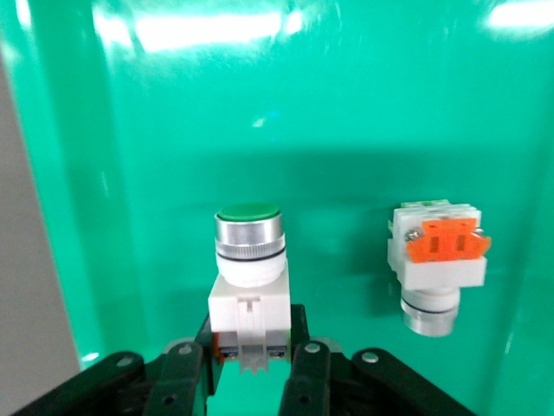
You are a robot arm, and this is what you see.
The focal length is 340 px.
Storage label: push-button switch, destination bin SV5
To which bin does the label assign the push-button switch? The label assigns the push-button switch to bin SV5.
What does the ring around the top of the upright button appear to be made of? The ring appears to be made of metal.
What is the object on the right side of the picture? It appears to be a push-button switch, lying with its metal-ringed end pointing downward.
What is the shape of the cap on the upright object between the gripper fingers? The cap is round, like a flat disc.
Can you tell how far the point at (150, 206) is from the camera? 17.5 cm.
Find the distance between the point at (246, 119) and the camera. It's about 16.1 cm away.
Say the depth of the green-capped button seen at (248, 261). 12.6 cm, roughly.
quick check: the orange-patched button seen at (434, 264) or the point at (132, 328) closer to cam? The orange-patched button seen at (434, 264) is closer to the camera.
